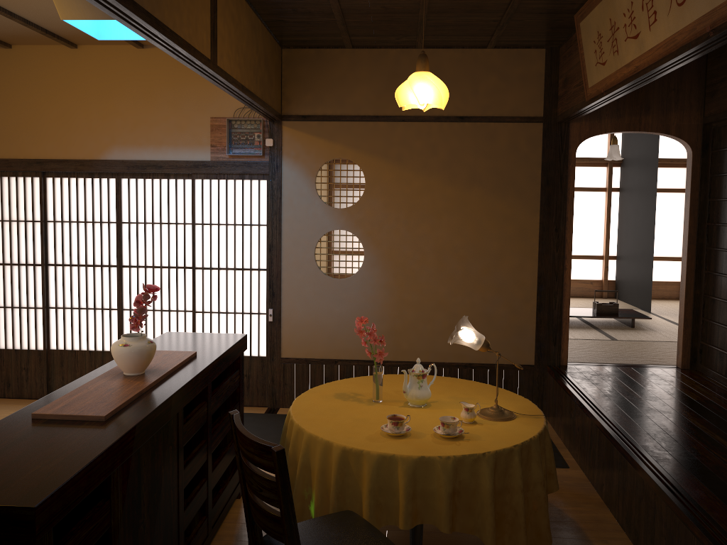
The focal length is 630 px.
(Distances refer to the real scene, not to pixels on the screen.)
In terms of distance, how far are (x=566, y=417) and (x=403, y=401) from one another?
1.83m

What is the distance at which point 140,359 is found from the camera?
2.71 meters

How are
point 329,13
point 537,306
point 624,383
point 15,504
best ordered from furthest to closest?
point 537,306 > point 624,383 > point 329,13 > point 15,504

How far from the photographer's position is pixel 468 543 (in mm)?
3273

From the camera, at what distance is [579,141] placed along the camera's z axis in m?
5.11

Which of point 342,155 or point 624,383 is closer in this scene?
point 624,383

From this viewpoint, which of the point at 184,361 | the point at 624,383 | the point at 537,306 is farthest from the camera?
the point at 537,306

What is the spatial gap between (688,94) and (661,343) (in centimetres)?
246

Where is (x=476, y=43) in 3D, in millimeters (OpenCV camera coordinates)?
(899, -1674, 4999)

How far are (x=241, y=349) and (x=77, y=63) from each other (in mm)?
3231

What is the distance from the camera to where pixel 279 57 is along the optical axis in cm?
512

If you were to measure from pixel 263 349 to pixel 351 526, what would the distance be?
4815 millimetres

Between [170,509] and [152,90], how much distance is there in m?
3.76

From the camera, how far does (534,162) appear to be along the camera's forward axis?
5.14 meters

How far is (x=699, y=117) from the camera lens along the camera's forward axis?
5042 millimetres

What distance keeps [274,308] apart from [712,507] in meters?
3.52

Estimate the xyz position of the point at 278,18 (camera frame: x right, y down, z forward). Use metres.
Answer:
(-0.59, -1.65, 4.40)

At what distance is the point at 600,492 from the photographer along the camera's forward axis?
382cm

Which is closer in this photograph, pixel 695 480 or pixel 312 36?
pixel 695 480

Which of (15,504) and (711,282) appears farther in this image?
(711,282)

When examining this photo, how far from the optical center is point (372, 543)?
2.35m

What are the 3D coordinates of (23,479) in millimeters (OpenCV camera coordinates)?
(-939, 622, 1739)

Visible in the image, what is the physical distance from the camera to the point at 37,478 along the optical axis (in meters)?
1.75
